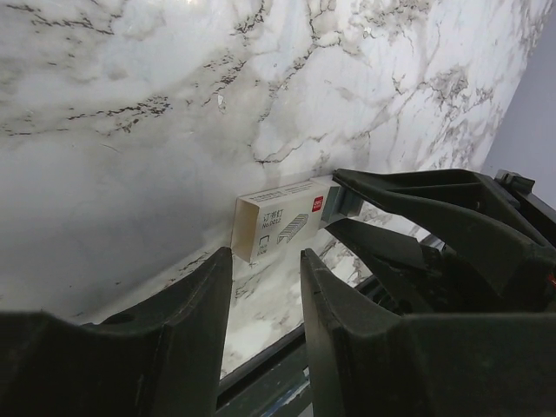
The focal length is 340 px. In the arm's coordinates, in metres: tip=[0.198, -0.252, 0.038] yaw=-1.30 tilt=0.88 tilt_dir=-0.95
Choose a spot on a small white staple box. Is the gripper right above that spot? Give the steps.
Small white staple box: pixel (274, 217)
Where the gripper would land: (240, 239)
Offset right in the image: about 0.016 m
Offset up in the image: about 0.007 m
Image right, in the arm's axes = (cos(yaw), sin(yaw)) = (cos(-1.30), sin(-1.30)) = (0.267, -0.964)
Image up, in the arm's axes = (-sin(yaw), cos(yaw)) = (0.964, 0.267)
Move = offset right * image right + offset up * image up = 0.016 * (0.267, -0.964) + 0.007 * (0.964, 0.267) = (0.011, -0.014) m
Target = tip + move = (0.198, -0.252) + (0.011, -0.014) = (0.209, -0.266) m
Distance to move = sqrt(0.011^2 + (-0.014)^2) = 0.018 m
Lined up (within 0.02 m)? 0.018 < 0.02, so yes
